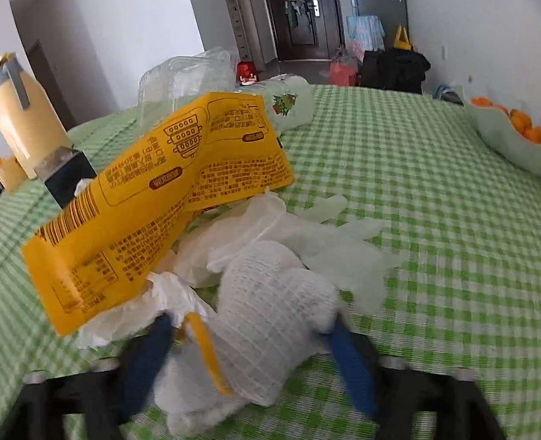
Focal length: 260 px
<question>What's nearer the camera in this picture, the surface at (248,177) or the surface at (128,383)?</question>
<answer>The surface at (128,383)</answer>
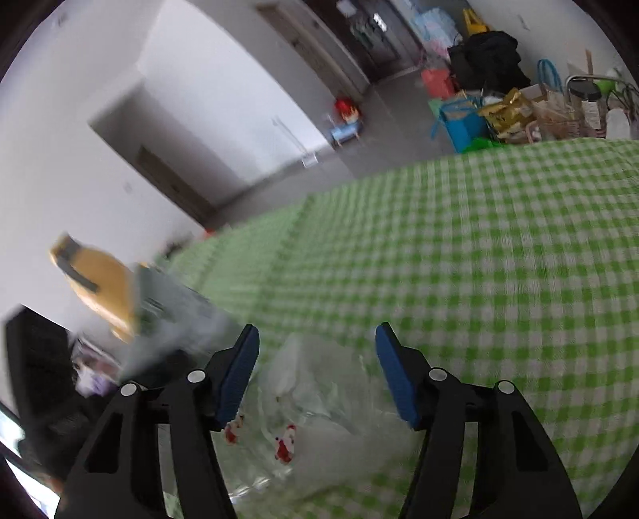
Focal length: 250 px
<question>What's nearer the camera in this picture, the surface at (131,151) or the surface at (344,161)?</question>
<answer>The surface at (344,161)</answer>
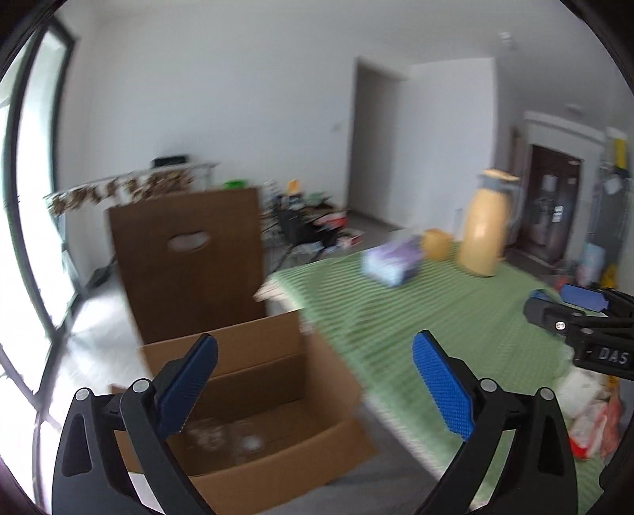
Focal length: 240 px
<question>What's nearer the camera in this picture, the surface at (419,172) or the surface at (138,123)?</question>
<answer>The surface at (138,123)</answer>
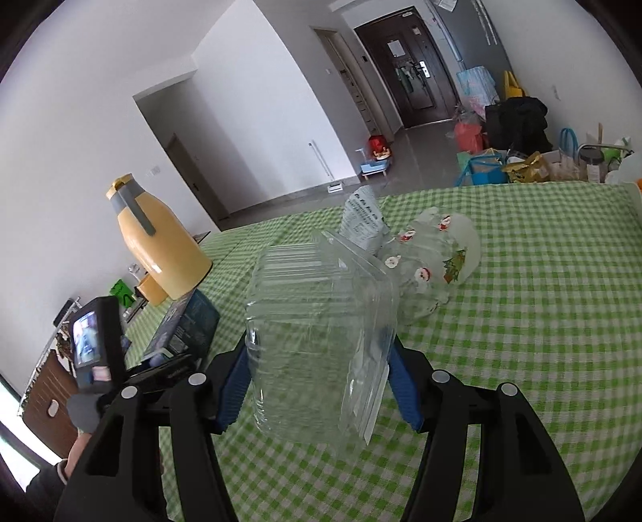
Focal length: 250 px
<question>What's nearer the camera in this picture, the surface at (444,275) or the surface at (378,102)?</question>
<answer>The surface at (444,275)</answer>
